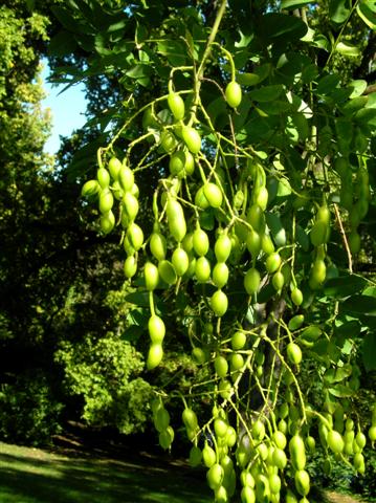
Question: The green seed pod @ (297, 452) length?
Answer: 0.019 metres.

Question: Tell me the distance from the viewpoint to the shaded leaf @ (281, 27).
A: 0.333 metres
B: 0.572 metres
Answer: B

Question: Can you estimate how wide the shaded leaf @ (281, 27) actually is?
Answer: 0.015 metres.

Question: I'm about to grab the green seed pod @ (297, 452). How wide is it?
Answer: 0.008 metres.

